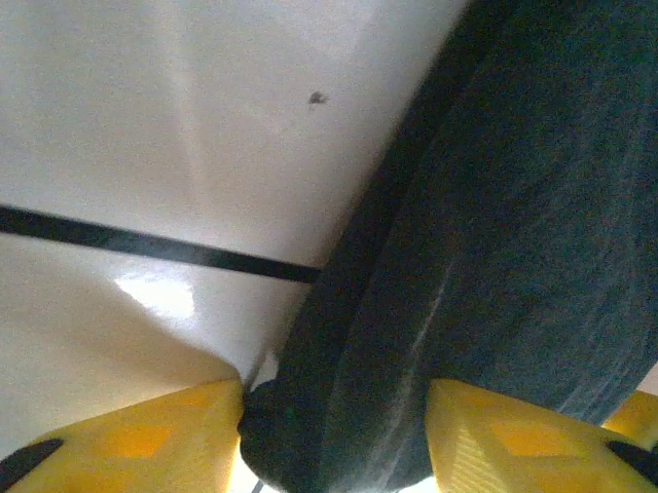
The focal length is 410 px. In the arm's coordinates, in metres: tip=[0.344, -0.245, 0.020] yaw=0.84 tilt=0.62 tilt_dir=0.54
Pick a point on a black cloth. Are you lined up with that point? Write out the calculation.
Black cloth: at (491, 266)
Spot straight below the gripper: (333, 396)
Gap right in the image ≈ 0.046 m
Gap up in the image ≈ 0.020 m
Image right, in the arm's axes = (cos(yaw), sin(yaw)) = (cos(0.84), sin(0.84)) = (0.667, 0.745)
Image up, in the arm's axes = (-sin(yaw), cos(yaw)) = (-0.745, 0.667)
Move = gap right × image right + gap up × image up = 0.046 × (0.667, 0.745) + 0.020 × (-0.745, 0.667) = (0.016, 0.048) m
Target = tip + move = (0.344, -0.245) + (0.016, 0.048) = (0.360, -0.197) m
Distance to move = √(0.016² + 0.048²) = 0.051 m
Lined up (within 0.02 m)? 0.051 ≥ 0.02, so no
